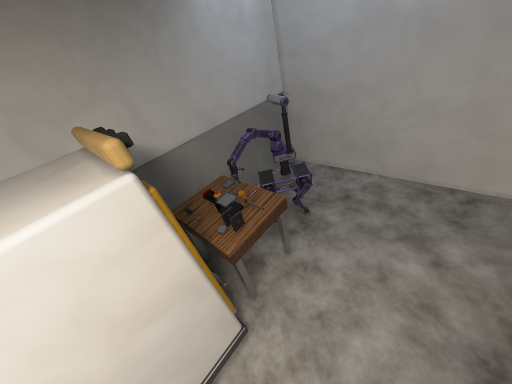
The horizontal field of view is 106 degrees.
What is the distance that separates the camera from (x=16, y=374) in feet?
1.976

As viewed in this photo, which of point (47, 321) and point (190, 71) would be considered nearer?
point (47, 321)

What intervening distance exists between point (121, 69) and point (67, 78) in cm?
36.1

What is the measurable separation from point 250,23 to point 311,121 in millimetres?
1487

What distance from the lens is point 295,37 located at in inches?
98.33

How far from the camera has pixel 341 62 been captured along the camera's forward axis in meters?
2.328

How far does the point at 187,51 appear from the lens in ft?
6.101

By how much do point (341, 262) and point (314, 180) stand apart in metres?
1.445

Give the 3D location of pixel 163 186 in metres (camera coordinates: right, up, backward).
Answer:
(-0.965, 0.057, -2.019)

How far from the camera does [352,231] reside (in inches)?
85.35

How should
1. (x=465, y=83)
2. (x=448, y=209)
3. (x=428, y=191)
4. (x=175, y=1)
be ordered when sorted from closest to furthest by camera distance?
(x=175, y=1) < (x=465, y=83) < (x=448, y=209) < (x=428, y=191)

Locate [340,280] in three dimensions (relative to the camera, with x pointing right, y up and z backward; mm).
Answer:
(779, -816, -1784)

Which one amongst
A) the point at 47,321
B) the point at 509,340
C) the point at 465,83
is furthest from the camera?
the point at 465,83

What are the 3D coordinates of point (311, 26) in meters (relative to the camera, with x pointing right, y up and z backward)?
(0.664, 1.981, -2.317)

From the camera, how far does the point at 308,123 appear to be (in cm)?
308.5

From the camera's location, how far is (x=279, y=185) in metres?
2.349

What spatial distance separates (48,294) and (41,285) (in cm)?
4.1

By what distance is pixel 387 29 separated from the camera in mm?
1921

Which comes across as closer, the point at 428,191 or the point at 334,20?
the point at 334,20

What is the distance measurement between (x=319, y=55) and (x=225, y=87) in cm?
127.0

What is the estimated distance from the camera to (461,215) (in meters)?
2.025

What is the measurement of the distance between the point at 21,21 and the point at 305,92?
8.974 ft

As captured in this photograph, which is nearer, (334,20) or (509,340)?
(509,340)
